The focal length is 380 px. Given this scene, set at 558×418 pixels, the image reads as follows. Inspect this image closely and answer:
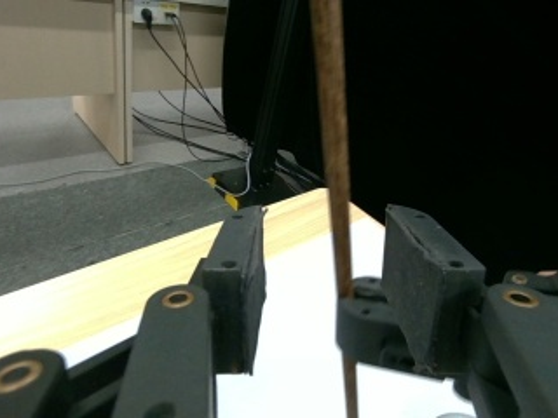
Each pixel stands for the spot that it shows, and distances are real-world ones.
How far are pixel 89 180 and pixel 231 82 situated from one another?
696mm

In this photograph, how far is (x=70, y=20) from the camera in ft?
4.108

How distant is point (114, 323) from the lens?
35.0 cm

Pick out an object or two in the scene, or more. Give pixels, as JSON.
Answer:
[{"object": "chopstick", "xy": [335, 175]}]

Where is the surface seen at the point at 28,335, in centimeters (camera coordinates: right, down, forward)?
(-21.2, 10.7, 32.6)

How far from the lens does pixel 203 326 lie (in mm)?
62

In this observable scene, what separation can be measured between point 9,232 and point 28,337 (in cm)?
113.8

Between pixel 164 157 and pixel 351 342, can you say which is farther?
pixel 164 157

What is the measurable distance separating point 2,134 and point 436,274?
2.063 meters

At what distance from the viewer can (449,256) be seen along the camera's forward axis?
0.256 feet

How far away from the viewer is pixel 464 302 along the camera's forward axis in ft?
0.244

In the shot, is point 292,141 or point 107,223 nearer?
point 107,223

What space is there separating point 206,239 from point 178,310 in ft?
1.333

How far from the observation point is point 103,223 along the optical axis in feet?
4.500

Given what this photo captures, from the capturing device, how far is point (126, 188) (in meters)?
1.556

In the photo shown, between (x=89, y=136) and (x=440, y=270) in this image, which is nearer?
(x=440, y=270)

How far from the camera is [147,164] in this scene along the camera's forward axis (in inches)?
68.19

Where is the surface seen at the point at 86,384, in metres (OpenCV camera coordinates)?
(-0.032, 0.030, 0.064)
